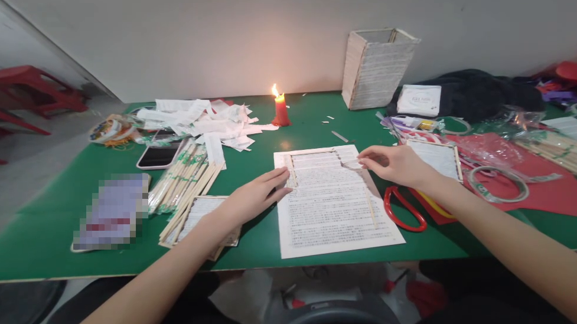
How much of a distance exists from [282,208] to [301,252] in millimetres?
93

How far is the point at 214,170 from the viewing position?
1.346 ft

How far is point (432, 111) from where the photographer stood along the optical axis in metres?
0.435

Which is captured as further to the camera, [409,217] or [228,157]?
[228,157]

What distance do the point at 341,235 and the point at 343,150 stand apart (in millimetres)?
229

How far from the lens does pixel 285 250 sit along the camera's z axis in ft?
0.941

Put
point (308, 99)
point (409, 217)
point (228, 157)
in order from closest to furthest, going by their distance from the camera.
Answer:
point (409, 217), point (228, 157), point (308, 99)

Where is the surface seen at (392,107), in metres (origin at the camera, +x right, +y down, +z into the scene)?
(0.291, -0.203, 0.492)

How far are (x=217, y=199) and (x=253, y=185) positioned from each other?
0.094 metres

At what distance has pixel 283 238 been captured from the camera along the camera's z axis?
0.982ft

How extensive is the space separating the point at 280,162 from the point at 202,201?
6.86 inches

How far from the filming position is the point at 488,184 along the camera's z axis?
0.334 m

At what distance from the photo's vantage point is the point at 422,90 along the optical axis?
1.508 ft

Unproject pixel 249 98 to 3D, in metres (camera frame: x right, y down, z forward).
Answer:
(-0.122, -0.268, 0.596)

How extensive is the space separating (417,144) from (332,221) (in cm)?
29.3

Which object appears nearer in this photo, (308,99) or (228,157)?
(228,157)

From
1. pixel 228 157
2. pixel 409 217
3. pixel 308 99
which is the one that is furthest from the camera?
pixel 308 99

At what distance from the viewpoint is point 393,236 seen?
0.283 meters

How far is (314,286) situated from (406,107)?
39.26 inches

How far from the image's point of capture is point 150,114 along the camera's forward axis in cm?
46.6

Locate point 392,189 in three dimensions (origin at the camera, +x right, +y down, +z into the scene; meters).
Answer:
(0.195, 0.068, 0.336)

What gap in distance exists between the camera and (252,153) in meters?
0.438
